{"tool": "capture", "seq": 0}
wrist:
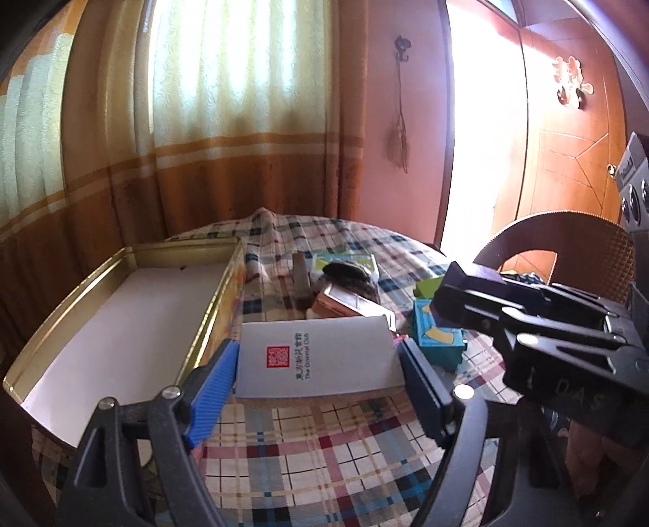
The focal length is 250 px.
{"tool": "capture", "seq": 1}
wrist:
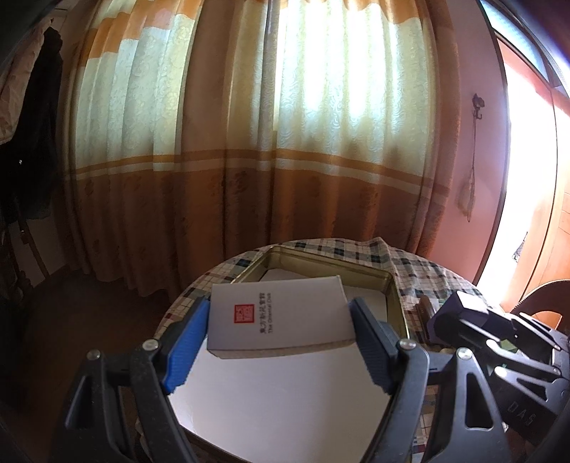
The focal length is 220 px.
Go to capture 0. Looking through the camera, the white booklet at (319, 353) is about 11 cm away.
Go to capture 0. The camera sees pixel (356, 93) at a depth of 55 cm.
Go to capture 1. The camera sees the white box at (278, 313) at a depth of 11 cm.
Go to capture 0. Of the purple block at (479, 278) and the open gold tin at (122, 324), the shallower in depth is the purple block.
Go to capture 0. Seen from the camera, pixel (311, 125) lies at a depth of 63 cm.
